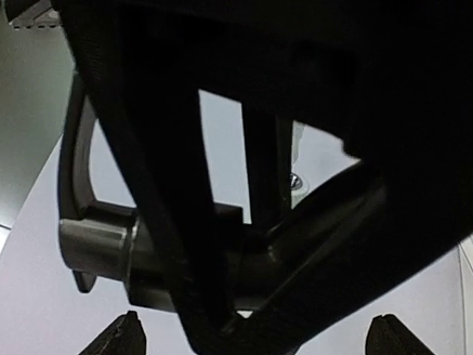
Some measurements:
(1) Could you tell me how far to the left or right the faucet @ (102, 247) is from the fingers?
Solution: Maybe 37 mm left.
